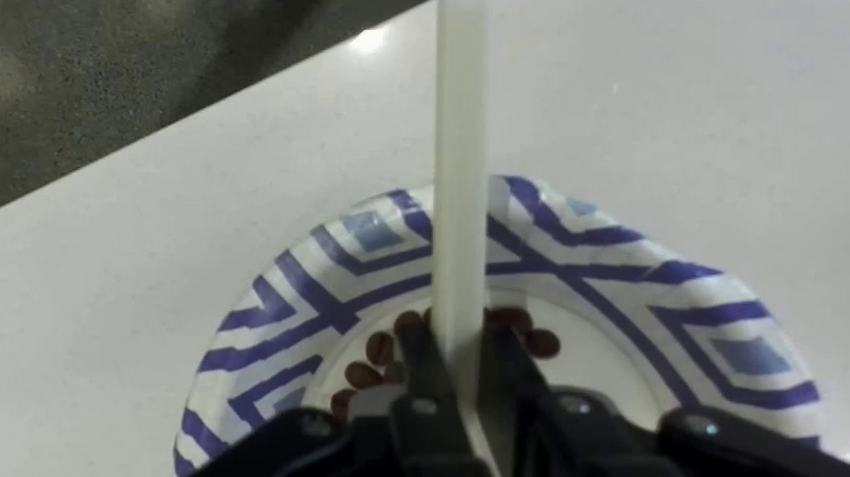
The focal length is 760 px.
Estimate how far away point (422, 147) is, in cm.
21.0
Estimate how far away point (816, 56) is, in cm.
19.1
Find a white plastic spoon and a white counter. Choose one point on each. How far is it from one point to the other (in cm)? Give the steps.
White plastic spoon: pixel (459, 162), depth ≈ 15.0 cm
White counter: pixel (17, 318), depth ≈ 23.4 cm
Difference in the image plane ≈ 12.6 cm
Depth difference = 23.4 - 15.0 = 8.4 cm
Straight-line distance = √(difference in the image plane² + depth difference²) = √(12.6² + 8.4²) = 15.1 cm
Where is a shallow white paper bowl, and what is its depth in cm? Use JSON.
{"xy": [733, 360], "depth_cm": 16.7}
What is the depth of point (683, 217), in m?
0.196
